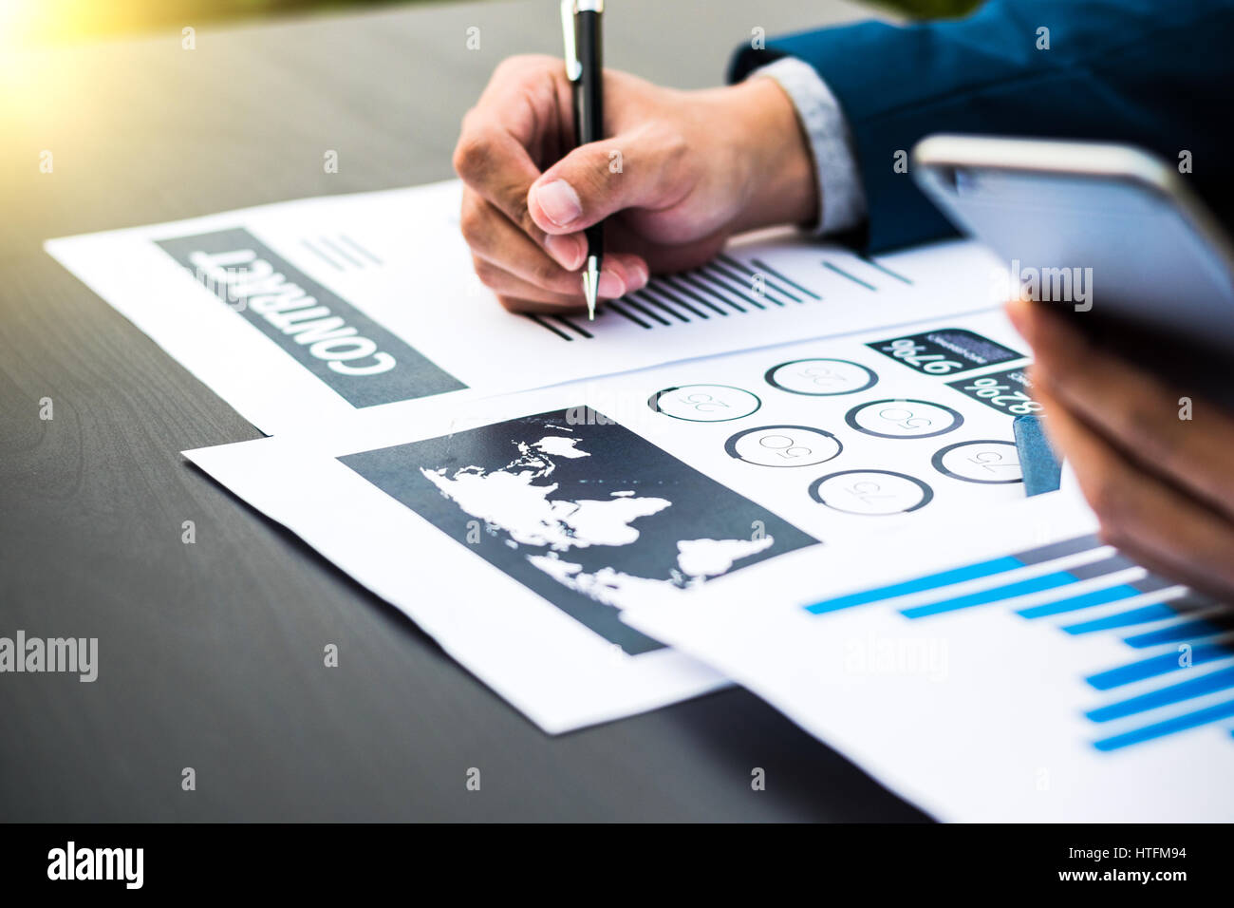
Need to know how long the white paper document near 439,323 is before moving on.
About 27.3 cm
